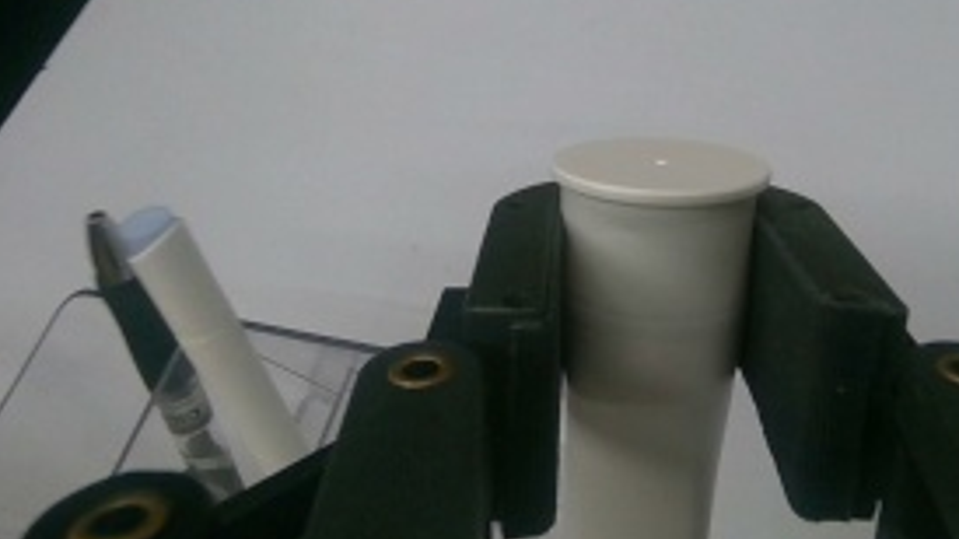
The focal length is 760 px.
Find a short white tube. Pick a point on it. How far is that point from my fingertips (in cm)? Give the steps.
Where the fingertips would meet: pixel (630, 243), depth: about 11.2 cm
Short white tube: pixel (166, 260), depth: about 15.3 cm
Ahead = object depth - fingertip depth = 15.3 - 11.2 = 4.1 cm
Right of the fingertips: about -9.1 cm
Down from the fingertips: about 0.6 cm
Total distance = sqrt(ahead^2 + right^2 + down^2) = sqrt(4.1^2 + (-9.1)^2 + 0.6^2) = 10.0 cm
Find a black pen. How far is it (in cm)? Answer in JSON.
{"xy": [166, 369], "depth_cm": 18.7}
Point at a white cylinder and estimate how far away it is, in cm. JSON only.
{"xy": [656, 190], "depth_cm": 8.3}
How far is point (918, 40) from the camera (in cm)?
27.5
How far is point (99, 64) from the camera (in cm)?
45.9
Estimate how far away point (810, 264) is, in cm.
7.7
